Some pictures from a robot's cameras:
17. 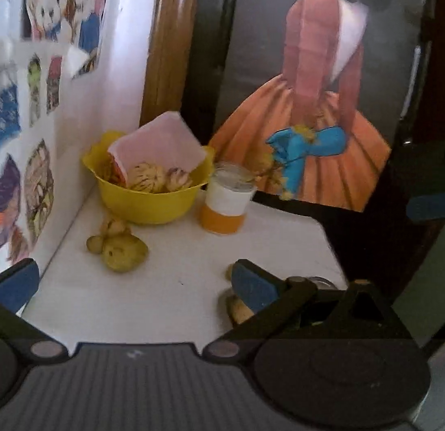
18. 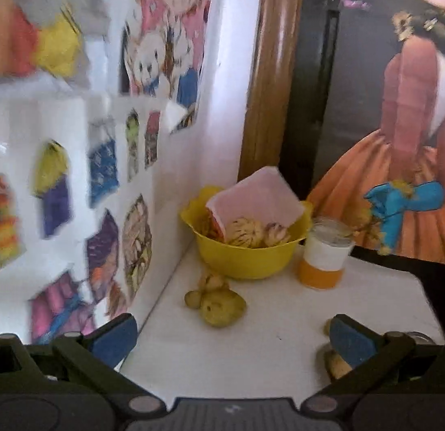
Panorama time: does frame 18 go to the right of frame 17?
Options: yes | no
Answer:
no
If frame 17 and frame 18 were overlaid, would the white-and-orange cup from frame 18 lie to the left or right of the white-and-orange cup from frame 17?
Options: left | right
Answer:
right
